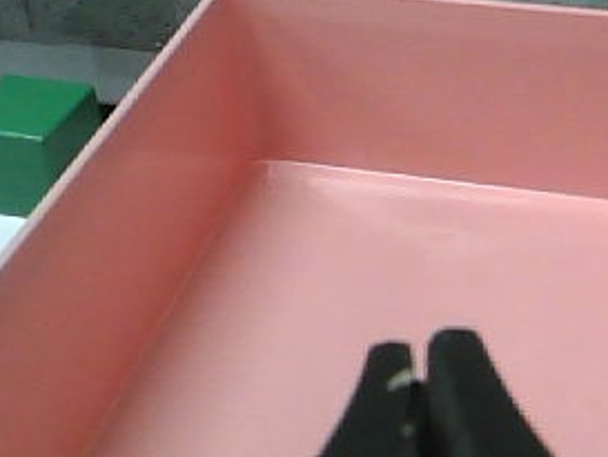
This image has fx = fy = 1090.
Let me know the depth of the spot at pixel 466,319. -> 47.2 centimetres
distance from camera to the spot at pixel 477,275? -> 49.2 centimetres
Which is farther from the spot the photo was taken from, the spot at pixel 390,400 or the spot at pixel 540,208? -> The spot at pixel 540,208
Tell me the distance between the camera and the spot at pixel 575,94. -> 49.9 centimetres
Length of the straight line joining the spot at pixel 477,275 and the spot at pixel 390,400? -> 40.0 centimetres
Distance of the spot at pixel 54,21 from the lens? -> 56.6 centimetres
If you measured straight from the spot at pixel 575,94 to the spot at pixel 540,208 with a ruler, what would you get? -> 6.1 centimetres
